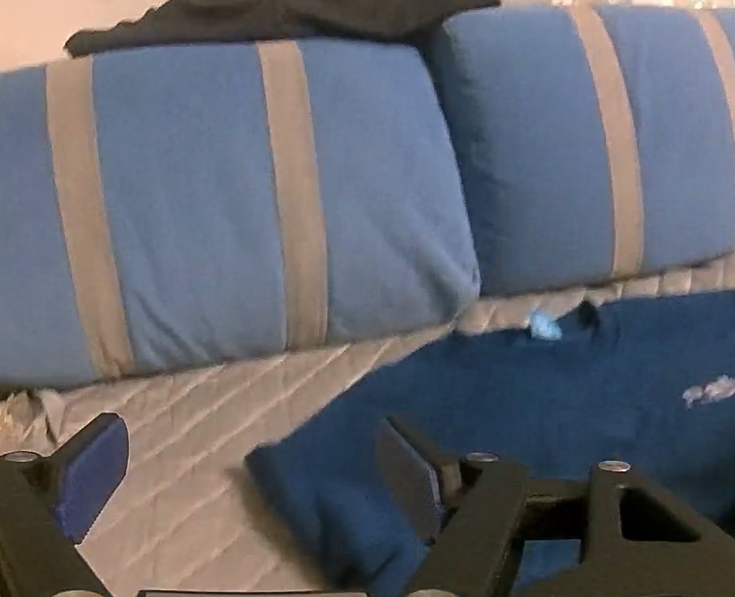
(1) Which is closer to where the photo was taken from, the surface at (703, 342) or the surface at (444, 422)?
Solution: surface at (444, 422)
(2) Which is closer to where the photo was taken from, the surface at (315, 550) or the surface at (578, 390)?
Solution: surface at (315, 550)
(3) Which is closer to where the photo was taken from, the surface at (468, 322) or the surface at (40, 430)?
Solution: surface at (40, 430)
